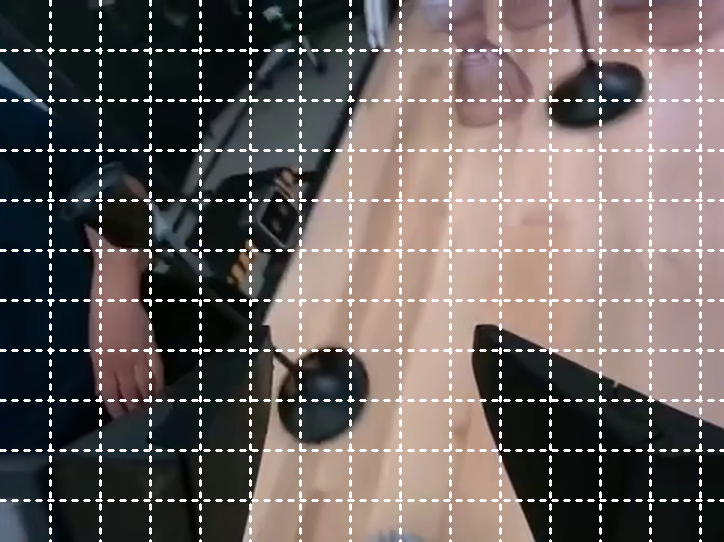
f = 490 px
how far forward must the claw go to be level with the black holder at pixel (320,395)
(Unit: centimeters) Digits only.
17
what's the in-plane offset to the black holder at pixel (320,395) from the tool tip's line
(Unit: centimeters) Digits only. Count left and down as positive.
+2, +13
